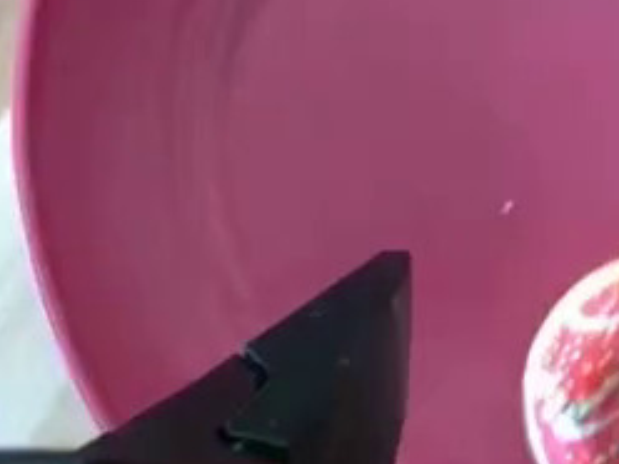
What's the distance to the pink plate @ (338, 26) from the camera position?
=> 155 millimetres
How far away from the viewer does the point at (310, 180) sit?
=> 156 millimetres
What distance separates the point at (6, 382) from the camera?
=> 179 millimetres
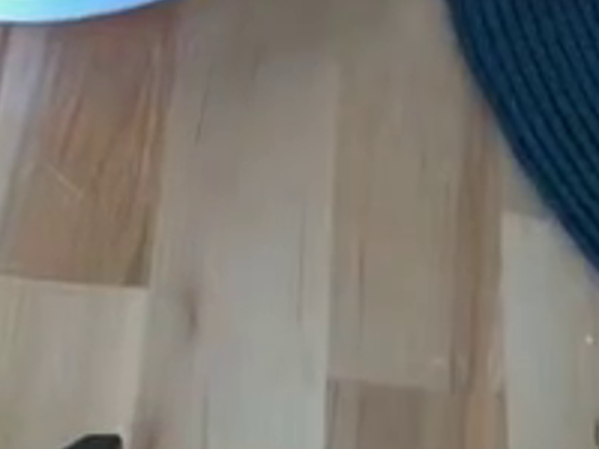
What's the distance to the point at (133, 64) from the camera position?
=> 265 millimetres
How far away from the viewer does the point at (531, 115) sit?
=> 271 millimetres
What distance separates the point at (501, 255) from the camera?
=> 252 millimetres
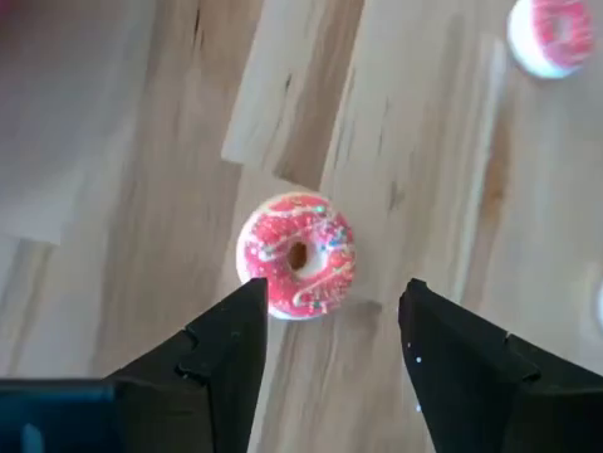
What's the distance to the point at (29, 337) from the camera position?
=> 132 millimetres
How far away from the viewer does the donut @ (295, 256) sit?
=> 151 millimetres
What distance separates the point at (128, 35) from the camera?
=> 152 millimetres
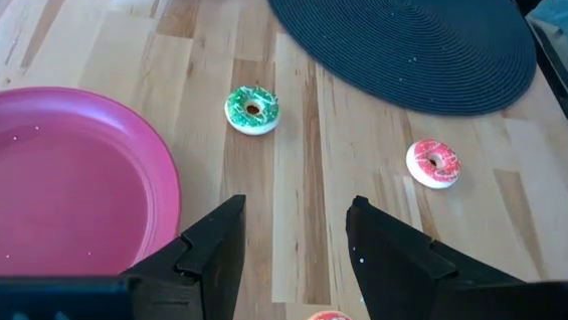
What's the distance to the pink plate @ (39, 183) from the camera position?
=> 230 millimetres
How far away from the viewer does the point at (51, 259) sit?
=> 210 millimetres
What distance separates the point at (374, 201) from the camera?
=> 289 millimetres
